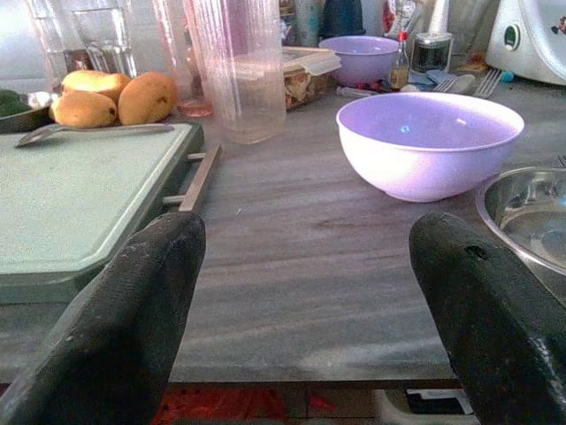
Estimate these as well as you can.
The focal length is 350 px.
How wide do my fingers need to spread to hold the purple bowl seen at <428, 141>?
11.4 centimeters
